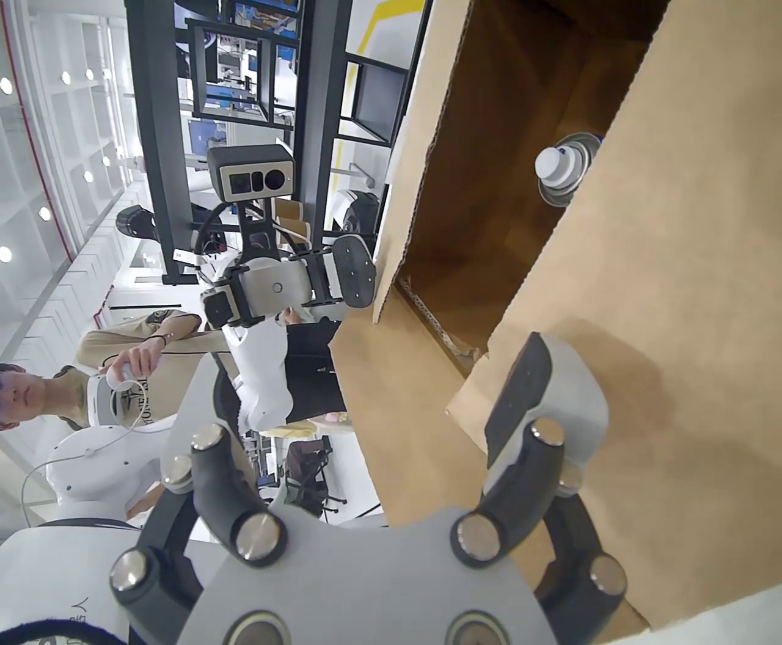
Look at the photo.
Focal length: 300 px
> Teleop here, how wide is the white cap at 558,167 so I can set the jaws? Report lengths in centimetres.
Somewhere near 2.5 cm.
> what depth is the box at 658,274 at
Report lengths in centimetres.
The camera is 9.0 cm from the box at 658,274.
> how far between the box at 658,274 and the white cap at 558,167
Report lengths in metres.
The distance is about 0.100 m.
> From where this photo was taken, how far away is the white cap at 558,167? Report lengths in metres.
Approximately 0.159 m.
